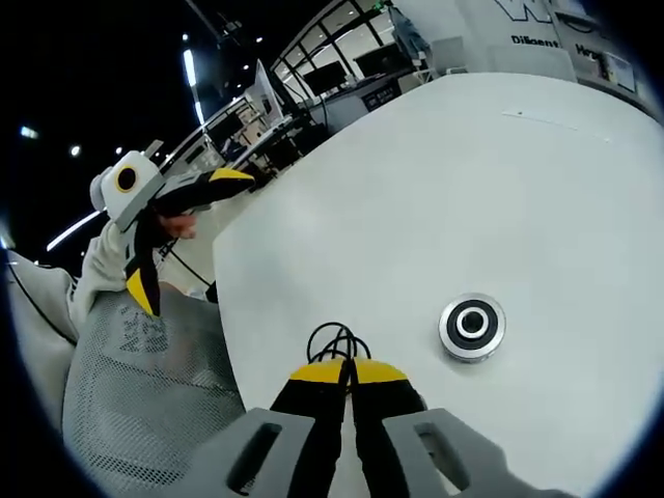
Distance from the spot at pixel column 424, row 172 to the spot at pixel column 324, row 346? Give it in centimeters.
About 22.9 centimeters.
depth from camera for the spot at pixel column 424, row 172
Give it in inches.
About 9.8 inches.
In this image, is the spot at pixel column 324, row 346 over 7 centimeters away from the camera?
Yes.
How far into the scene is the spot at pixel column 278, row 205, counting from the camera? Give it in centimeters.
About 40.7 centimeters.
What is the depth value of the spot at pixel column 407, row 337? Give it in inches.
About 5.4 inches.
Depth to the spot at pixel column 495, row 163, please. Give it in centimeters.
About 19.8 centimeters.
